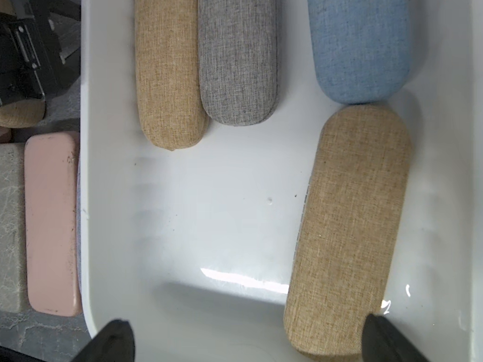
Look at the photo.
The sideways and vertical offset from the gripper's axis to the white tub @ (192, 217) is 5.0 centimetres left and 8.0 centimetres down.
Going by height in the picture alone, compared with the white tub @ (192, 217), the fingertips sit lower.
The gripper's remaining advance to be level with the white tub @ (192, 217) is 15.9 centimetres.
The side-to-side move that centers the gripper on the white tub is 5.0 centimetres left.
